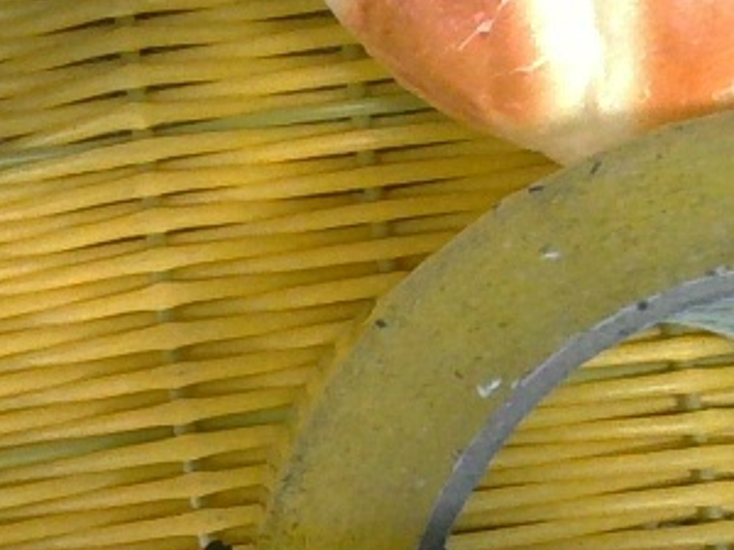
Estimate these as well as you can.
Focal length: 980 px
Behind point 666,248, at a greater camera distance, sits point 363,84, by 5.4 centimeters.
The distance between the lens and point 152,189 is 14.5 centimeters.
The z-distance from the camera to point 544,96 is 11.6 centimeters.
